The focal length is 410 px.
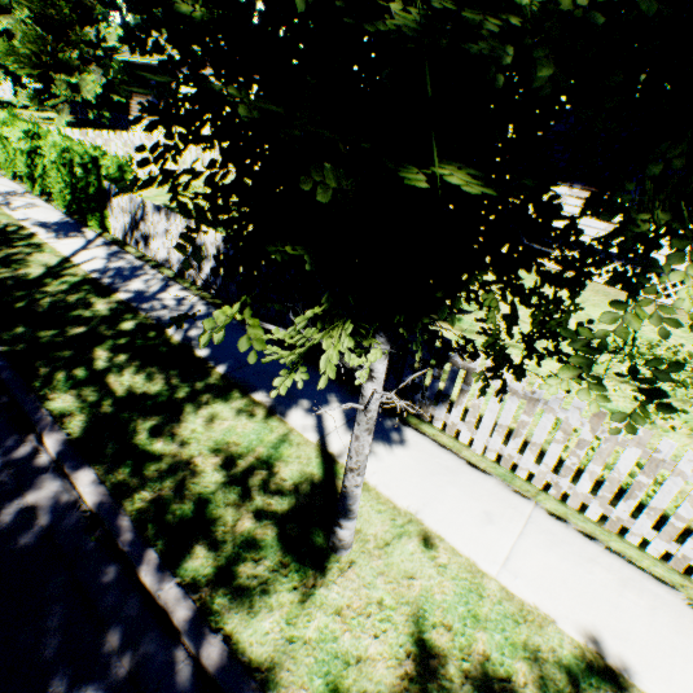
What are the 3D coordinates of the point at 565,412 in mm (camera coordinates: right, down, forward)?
(2284, 689, 4353)

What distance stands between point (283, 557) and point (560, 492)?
3.11 metres

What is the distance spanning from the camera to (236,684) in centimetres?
274

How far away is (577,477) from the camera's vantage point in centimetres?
511

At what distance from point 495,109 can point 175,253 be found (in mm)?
8174

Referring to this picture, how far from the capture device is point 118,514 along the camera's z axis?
3.67 metres

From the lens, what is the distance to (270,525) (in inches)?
150

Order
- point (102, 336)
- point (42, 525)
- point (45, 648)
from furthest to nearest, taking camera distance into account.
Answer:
point (102, 336)
point (42, 525)
point (45, 648)

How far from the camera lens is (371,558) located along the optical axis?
12.0 feet

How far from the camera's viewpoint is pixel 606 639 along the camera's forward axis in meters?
3.37

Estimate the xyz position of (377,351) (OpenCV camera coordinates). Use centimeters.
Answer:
(20, 3, 269)

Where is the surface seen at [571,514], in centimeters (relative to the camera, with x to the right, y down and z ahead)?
(240, 179, 444)

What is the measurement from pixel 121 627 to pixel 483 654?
2.70m

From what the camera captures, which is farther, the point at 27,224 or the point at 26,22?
the point at 26,22

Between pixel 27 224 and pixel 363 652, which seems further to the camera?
pixel 27 224

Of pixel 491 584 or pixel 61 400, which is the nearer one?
pixel 491 584

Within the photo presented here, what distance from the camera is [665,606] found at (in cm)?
369

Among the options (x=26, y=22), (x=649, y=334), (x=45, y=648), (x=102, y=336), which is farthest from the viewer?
(x=26, y=22)

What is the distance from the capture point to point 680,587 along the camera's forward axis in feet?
12.7

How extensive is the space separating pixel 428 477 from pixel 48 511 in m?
3.71

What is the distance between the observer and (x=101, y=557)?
3447 millimetres

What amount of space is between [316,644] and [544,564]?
2242 mm

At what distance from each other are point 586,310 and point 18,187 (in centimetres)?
1671
